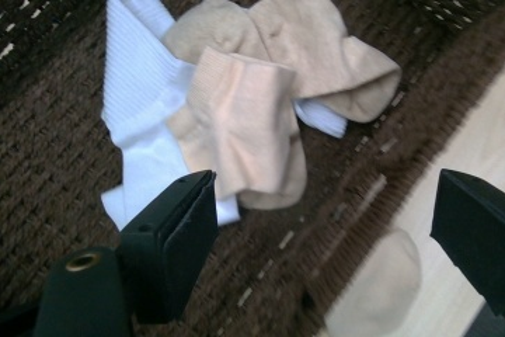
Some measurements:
1. How wide is the beige cotton sock located at x=234, y=125, so I know how far to open the claw?
0.094m
2. distance from camera to the white sock located at x=147, y=75?
0.211m
